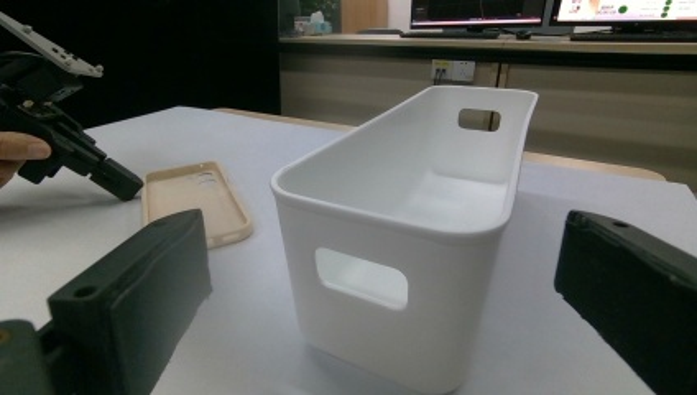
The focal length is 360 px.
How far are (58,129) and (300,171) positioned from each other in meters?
0.296

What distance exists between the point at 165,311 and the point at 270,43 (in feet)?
4.910

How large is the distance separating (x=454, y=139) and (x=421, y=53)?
0.887 meters

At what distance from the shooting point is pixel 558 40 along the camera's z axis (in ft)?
4.302

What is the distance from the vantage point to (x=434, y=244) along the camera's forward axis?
0.121m

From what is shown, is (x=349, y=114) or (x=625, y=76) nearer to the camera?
(x=625, y=76)

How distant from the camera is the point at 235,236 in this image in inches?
11.48

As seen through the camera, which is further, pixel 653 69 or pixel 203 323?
pixel 653 69

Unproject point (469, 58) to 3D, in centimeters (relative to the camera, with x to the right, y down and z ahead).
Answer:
(37.4, -42.5, 109.6)

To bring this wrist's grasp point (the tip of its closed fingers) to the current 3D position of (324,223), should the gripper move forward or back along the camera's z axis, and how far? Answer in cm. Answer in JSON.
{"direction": "forward", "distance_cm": 2.8}

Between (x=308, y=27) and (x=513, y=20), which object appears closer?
(x=513, y=20)

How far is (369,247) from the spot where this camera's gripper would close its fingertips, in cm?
2.6

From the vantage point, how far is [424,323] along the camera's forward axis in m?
0.142

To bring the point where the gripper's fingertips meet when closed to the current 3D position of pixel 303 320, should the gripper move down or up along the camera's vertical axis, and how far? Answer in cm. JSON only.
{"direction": "down", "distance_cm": 5.6}

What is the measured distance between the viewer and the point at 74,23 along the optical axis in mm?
1222

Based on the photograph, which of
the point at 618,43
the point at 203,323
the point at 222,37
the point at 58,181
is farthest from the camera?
the point at 222,37

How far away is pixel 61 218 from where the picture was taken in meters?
0.322

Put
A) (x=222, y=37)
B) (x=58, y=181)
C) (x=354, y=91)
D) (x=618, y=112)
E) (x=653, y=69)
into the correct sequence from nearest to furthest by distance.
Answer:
(x=58, y=181) → (x=653, y=69) → (x=618, y=112) → (x=222, y=37) → (x=354, y=91)

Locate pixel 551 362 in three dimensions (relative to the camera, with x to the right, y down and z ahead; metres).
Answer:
(0.108, 0.088, 0.187)

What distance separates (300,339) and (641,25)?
5.863 feet

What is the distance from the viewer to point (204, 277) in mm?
86

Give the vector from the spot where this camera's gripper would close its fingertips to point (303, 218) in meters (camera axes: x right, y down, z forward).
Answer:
(-0.027, 0.002, 0.032)

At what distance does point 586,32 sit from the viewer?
146.4cm

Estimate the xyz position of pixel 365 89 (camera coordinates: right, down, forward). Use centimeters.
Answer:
(8.3, -49.4, 165.4)

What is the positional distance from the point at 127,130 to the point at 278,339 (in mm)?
525

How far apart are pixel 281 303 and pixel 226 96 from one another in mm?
1591

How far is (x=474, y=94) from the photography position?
0.347 m
